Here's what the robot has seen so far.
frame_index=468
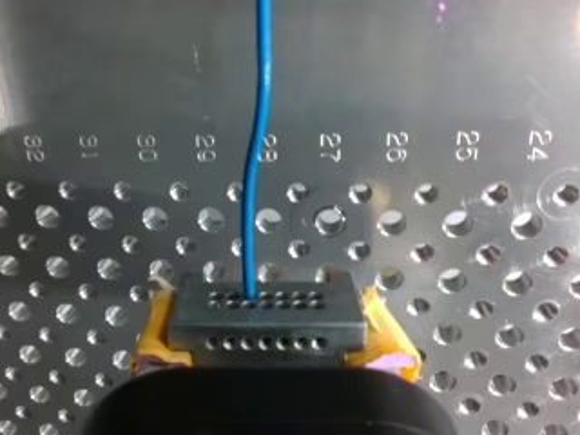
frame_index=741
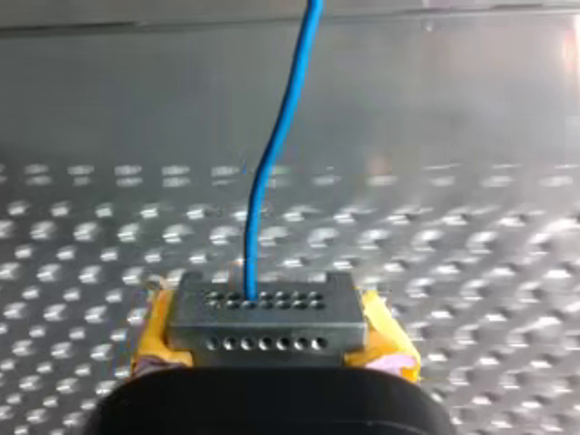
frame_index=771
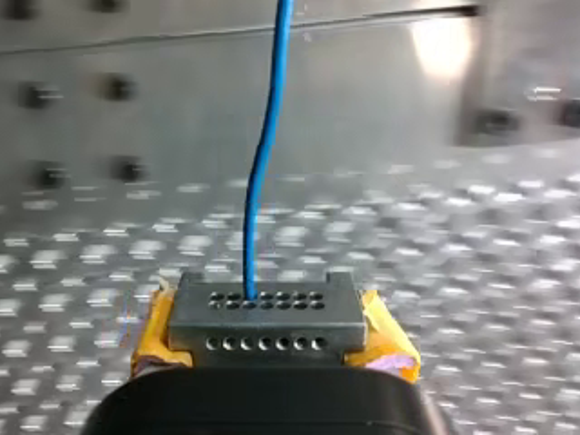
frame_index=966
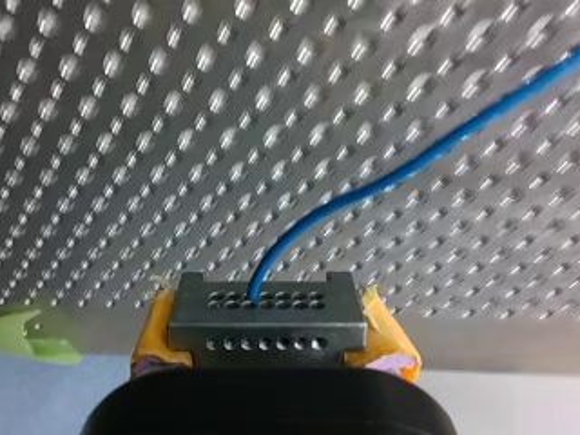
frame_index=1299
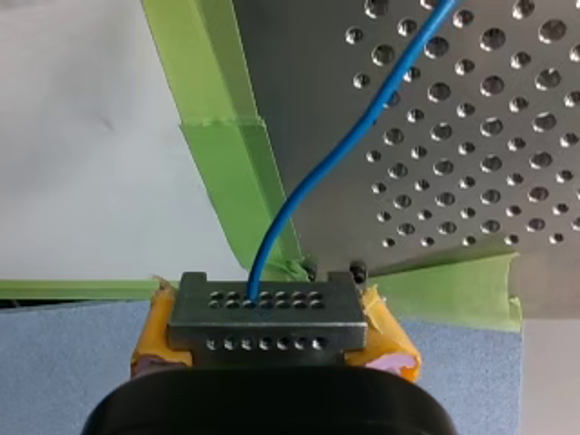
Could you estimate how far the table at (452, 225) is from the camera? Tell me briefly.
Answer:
Around 11.4 in.
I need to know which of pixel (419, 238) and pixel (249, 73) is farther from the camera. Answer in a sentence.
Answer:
Pixel (419, 238) lies farther out.
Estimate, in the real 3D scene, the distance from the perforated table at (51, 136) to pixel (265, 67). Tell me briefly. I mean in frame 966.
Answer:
Just about 4.3 in.
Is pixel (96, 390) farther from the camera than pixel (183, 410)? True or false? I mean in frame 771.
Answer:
true
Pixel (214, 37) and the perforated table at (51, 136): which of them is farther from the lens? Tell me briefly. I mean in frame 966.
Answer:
Looks like the perforated table at (51, 136).
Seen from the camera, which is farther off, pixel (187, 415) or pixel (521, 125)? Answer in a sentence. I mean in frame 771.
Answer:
My answer is pixel (521, 125).
